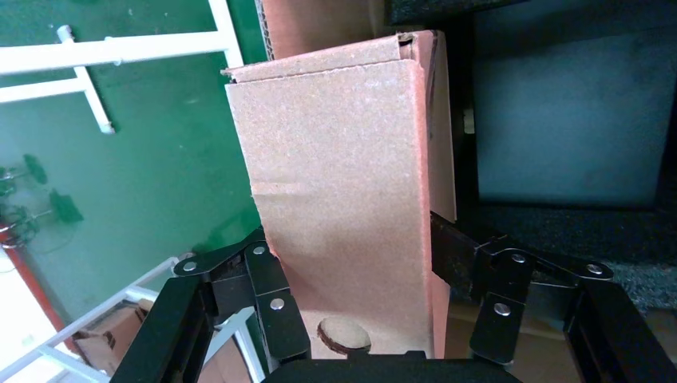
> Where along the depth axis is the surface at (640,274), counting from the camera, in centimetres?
27.6 cm
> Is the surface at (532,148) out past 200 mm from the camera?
yes
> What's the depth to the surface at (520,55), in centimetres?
30.8 cm
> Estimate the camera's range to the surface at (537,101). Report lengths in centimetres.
32.1 cm
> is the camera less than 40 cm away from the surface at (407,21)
yes
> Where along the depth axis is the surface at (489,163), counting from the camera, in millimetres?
370 mm
